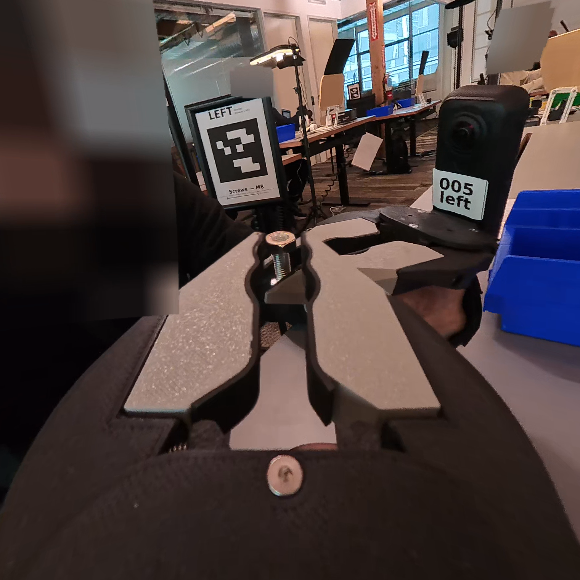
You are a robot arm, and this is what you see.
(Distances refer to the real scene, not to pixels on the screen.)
the point at (293, 180)–the point at (145, 411) distance - 2229 millimeters
the point at (354, 185) range from camera - 3923 millimeters
distance from the point at (120, 416) to the point at (354, 185) - 4202 millimeters
sensor-to-point at (86, 500) distance - 52 millimeters
the point at (257, 217) camera depth - 2040 millimeters
depth to the point at (293, 180) - 2137 millimeters
the point at (340, 280) / the point at (257, 217) distance - 2016 millimeters
the point at (120, 416) z distance from camera - 64 millimeters
